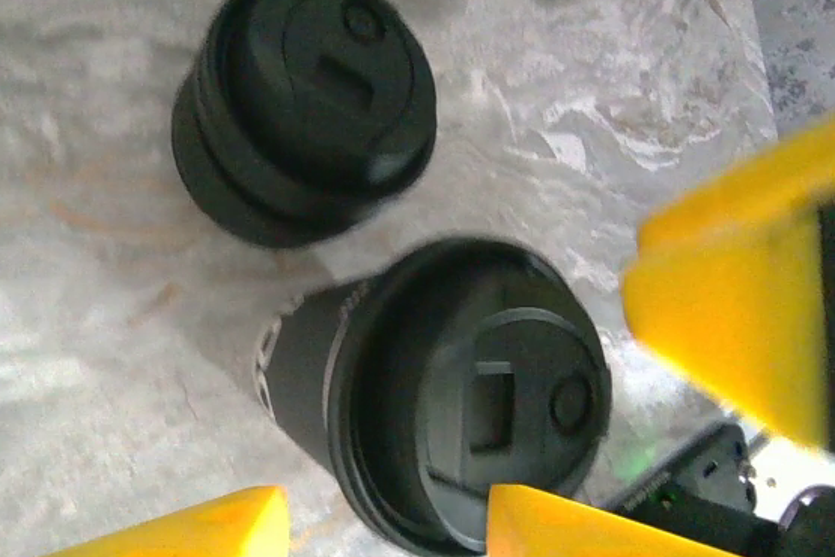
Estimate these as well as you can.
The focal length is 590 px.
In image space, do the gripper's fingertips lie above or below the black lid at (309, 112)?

below

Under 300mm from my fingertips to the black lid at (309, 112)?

yes

